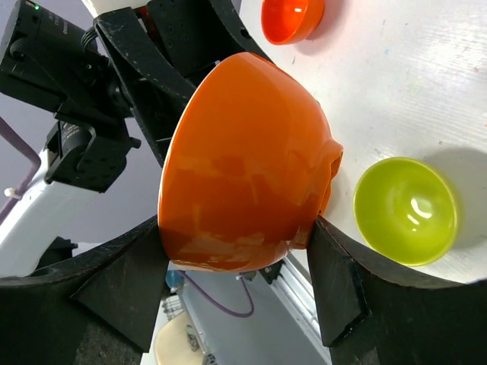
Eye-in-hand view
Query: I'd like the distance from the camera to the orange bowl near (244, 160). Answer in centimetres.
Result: 11.1 centimetres
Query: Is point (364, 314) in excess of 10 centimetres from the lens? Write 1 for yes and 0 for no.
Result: 0
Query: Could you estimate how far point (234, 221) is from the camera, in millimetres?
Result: 114 millimetres
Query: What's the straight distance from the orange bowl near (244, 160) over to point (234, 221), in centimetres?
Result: 2.4 centimetres
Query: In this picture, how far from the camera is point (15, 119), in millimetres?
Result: 588 millimetres
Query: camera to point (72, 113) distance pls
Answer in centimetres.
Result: 24.0 centimetres
